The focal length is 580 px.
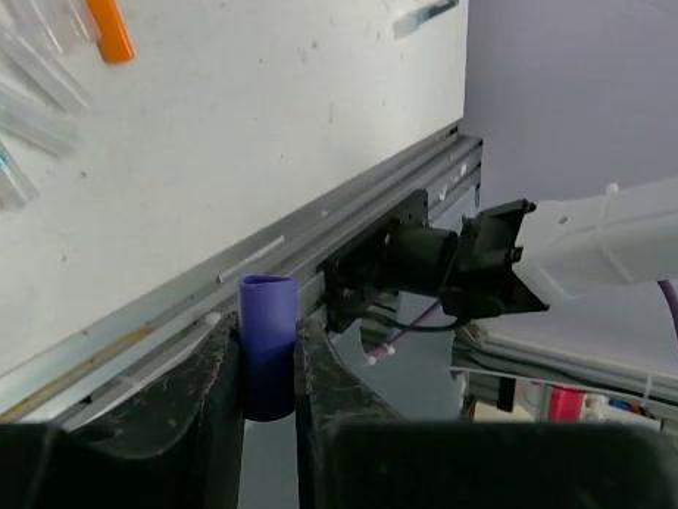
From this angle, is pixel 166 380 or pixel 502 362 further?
pixel 502 362

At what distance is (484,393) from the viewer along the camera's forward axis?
104.6 cm

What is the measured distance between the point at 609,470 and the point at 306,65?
1.250 feet

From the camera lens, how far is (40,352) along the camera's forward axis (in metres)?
0.239

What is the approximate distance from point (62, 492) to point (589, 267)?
413mm

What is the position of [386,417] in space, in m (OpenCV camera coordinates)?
(0.007, 0.023, 0.082)

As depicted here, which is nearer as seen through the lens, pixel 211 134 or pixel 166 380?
pixel 166 380

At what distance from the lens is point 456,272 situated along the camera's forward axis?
1.563ft

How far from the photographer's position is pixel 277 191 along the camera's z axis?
380 mm

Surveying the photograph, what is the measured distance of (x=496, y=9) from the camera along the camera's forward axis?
2.237ft

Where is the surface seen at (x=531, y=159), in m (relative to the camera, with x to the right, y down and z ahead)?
(0.238, -0.118, 0.739)

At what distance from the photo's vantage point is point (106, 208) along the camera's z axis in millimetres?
259

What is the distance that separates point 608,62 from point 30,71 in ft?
2.040

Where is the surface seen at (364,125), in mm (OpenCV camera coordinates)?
(20, -104, 475)

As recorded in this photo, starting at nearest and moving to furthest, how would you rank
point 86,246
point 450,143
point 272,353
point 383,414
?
point 383,414 → point 272,353 → point 86,246 → point 450,143

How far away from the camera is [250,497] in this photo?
1.365 ft

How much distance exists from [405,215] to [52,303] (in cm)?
38.4

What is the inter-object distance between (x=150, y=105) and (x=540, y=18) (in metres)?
0.541

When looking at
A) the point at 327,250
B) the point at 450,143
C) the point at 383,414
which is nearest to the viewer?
the point at 383,414

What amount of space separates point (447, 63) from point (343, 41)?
23.3 centimetres

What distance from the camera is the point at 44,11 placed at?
215mm

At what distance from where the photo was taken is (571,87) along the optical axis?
2.242 feet

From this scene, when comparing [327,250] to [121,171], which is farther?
[327,250]
